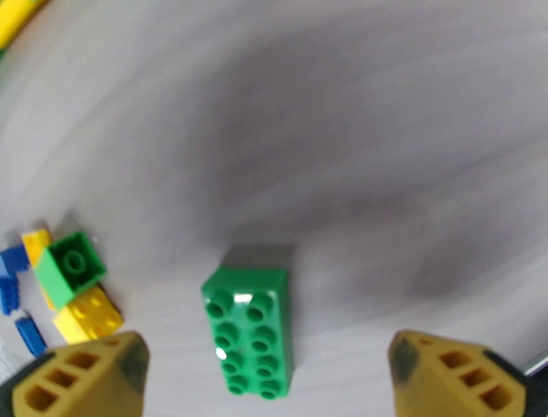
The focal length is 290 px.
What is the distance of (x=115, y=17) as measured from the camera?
0.337 ft

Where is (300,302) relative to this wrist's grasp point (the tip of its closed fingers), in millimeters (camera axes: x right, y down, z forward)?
(10, -10, 28)

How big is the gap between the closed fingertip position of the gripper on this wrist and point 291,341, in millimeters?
35

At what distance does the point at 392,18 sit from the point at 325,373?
0.161 m

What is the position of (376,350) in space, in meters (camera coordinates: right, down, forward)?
(0.050, 0.065, 0.116)

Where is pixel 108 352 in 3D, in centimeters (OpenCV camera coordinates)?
(-5.1, 4.4, 6.9)

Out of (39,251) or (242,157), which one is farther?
(39,251)

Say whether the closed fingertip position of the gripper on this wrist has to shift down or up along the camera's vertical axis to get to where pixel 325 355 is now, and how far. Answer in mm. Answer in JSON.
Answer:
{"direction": "down", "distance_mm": 20}

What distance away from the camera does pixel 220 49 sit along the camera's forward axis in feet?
0.318

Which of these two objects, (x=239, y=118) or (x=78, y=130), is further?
(x=78, y=130)

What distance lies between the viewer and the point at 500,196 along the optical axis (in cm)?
8.4

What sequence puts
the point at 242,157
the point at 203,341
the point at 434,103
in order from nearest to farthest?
1. the point at 434,103
2. the point at 242,157
3. the point at 203,341

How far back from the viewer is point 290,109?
98 mm

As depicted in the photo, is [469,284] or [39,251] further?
[39,251]

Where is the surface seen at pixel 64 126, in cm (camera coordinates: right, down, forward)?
(-12.2, -5.0, 12.8)

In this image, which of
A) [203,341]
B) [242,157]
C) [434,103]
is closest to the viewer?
[434,103]

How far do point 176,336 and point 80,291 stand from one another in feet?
0.199

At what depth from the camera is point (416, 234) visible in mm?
98

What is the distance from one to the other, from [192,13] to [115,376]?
0.138 meters

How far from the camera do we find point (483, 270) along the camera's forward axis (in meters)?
0.093

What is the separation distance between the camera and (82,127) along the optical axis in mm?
124

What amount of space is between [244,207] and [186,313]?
0.068 m

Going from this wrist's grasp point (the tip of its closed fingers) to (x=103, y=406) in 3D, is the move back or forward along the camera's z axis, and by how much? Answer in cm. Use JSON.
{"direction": "back", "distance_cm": 3.5}

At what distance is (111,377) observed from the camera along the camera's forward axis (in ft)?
0.206

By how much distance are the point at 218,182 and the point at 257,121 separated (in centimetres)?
2.9

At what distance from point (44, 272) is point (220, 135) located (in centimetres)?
13.2

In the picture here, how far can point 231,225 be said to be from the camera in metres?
0.116
